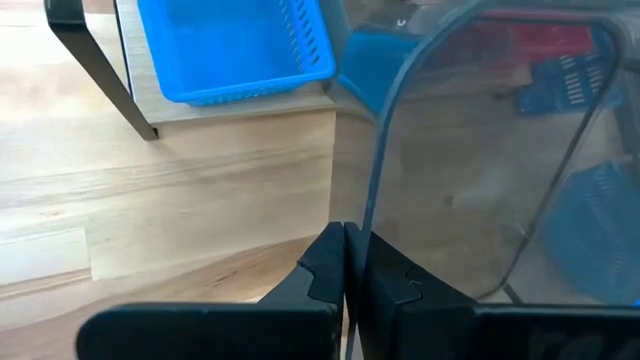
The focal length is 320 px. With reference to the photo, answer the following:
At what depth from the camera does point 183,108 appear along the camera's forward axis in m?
0.25

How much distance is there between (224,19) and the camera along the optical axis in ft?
0.91

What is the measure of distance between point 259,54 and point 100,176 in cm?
17.0

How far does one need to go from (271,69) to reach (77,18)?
19.4cm

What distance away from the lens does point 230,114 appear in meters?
0.26

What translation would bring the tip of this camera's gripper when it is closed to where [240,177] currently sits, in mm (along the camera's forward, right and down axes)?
(190, -86, -24)

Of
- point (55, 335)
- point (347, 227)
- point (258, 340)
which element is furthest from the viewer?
point (55, 335)

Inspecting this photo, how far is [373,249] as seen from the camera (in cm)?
8.3

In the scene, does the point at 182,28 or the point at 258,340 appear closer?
the point at 258,340

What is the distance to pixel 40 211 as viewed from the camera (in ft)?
0.82

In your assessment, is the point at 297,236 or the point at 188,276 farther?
the point at 297,236

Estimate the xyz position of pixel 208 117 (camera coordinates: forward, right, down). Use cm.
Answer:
(25.4, -8.9, -5.2)

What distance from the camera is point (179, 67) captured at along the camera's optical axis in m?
0.26

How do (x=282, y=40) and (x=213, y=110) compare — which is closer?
(x=213, y=110)

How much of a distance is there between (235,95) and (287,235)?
0.460 feet

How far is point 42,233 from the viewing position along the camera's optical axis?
9.81 inches

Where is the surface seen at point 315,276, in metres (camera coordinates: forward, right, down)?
(0.068, -0.001, 0.020)

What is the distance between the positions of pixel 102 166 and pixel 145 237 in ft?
0.22

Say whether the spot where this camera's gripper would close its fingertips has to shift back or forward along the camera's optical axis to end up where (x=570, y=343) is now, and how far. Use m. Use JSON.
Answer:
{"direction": "back", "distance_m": 0.074}

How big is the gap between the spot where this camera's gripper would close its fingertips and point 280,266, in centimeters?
20.7

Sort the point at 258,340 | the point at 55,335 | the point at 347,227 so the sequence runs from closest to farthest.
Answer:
1. the point at 258,340
2. the point at 347,227
3. the point at 55,335

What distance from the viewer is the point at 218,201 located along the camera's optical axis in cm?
29.1

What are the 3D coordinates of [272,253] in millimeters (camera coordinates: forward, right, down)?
(301, -46, 65)

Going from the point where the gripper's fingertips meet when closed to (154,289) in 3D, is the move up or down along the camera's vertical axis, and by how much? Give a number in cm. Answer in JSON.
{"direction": "down", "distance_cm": 7.0}

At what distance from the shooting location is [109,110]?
27.1 centimetres

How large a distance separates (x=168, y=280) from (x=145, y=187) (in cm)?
8.1

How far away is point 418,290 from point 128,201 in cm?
27.5
